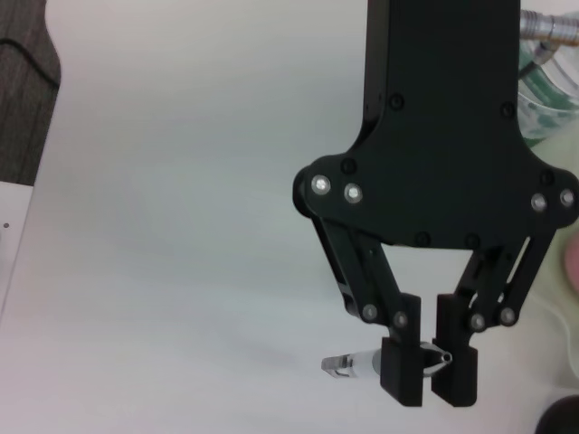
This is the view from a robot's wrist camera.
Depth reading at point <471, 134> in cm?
16.5 centimeters
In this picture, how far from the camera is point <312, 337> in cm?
37.5 centimeters
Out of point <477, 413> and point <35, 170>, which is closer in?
Point <477, 413>
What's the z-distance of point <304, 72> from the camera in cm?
42.0 centimeters
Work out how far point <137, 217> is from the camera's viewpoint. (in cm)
38.0 centimeters
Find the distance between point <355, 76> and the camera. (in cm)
42.4 centimeters
